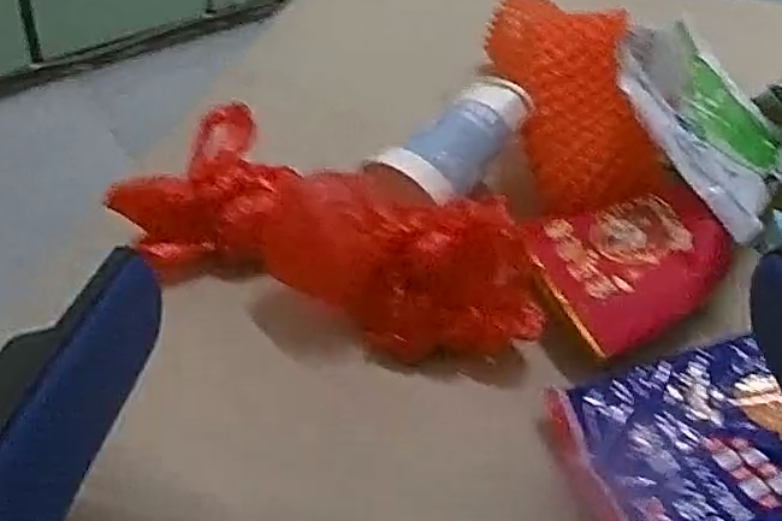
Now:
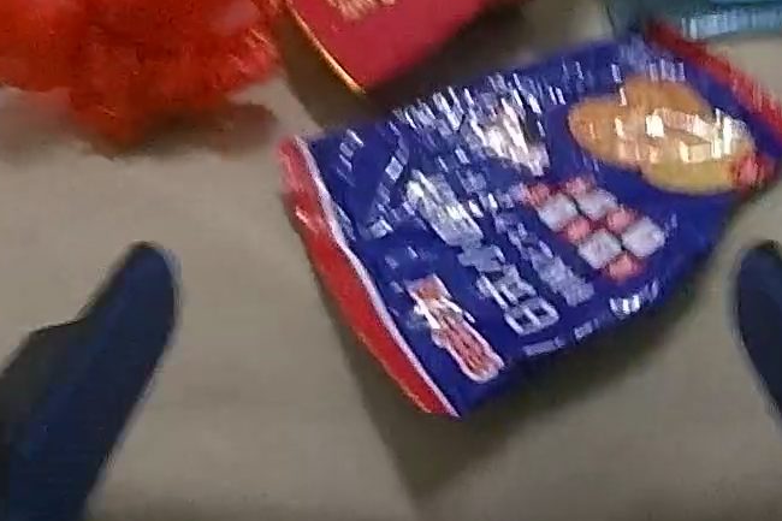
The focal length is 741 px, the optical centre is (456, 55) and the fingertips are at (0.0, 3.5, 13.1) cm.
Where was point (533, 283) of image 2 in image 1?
[714, 506]
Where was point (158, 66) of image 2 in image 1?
[449, 315]
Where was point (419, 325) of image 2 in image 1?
out of view
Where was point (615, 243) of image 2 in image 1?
[764, 485]
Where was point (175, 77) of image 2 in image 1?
[461, 325]
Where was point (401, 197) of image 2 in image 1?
[627, 440]
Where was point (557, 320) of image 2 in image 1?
out of view
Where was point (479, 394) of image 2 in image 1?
out of view
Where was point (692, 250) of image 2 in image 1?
out of view
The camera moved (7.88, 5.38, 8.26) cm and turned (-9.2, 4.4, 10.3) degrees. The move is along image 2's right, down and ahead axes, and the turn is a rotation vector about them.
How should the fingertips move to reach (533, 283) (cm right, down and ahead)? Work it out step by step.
In image 1: (714, 506)
Lens distortion: too large to triangulate
Estimated depth ~ 15.3 cm
Right of the camera ~ 1.6 cm
Down from the camera ~ 4.9 cm
Offset = (right, down, depth) - fingertips = (1.6, 4.9, 15.3) - (0.0, 3.5, 13.1) = (1.6, 1.4, 2.2) cm
Would closing now pinch that exact spot? no
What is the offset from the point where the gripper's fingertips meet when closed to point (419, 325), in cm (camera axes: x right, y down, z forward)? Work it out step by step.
In image 1: out of view, so can't triangulate
Estimated depth ~ 14.5 cm
Right of the camera ~ -0.8 cm
Down from the camera ~ 5.5 cm
Offset = (right, down, depth) - fingertips = (-0.8, 5.5, 14.5) - (0.0, 3.5, 13.1) = (-0.8, 2.0, 1.4) cm
Would closing now pinch that exact spot? no
